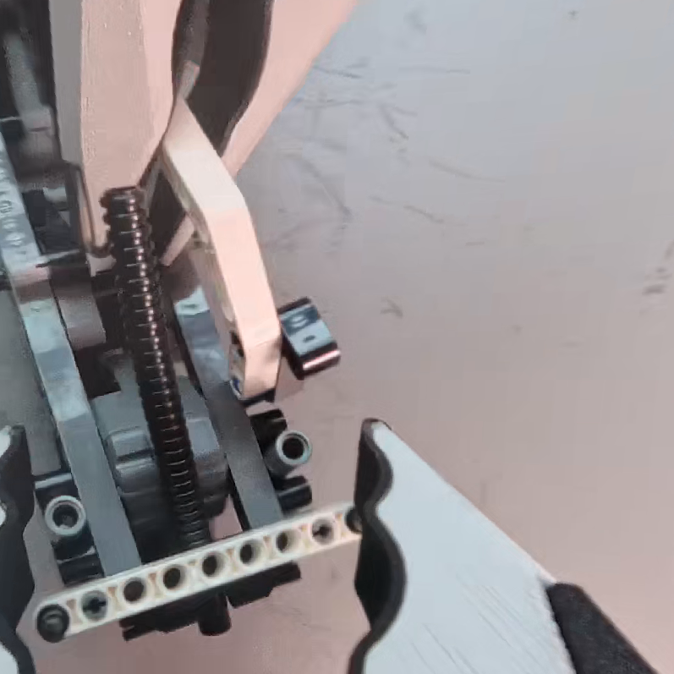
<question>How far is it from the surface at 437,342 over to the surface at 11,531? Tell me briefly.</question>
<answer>About 16.1 centimetres.</answer>
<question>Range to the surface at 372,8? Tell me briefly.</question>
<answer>Roughly 25.6 centimetres from the viewpoint.</answer>
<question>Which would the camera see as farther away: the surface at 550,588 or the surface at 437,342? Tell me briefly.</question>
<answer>The surface at 437,342 sits farther back.</answer>
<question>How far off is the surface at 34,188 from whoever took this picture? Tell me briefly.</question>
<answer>It's about 16.1 centimetres away.</answer>
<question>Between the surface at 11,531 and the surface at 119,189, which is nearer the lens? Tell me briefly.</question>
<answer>The nearer one is the surface at 11,531.</answer>
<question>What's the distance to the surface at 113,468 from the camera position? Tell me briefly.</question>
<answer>It's 12.9 centimetres away.</answer>
